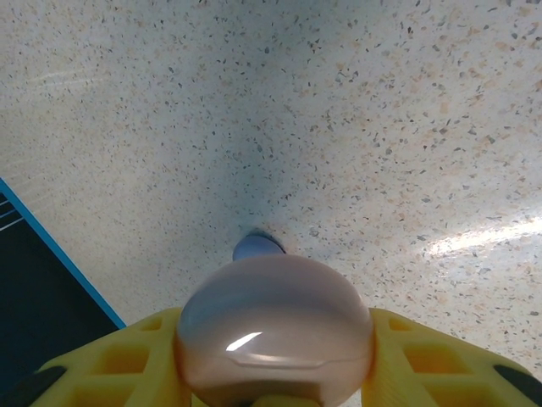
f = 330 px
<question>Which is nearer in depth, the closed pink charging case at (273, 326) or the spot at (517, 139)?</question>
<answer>the closed pink charging case at (273, 326)</answer>
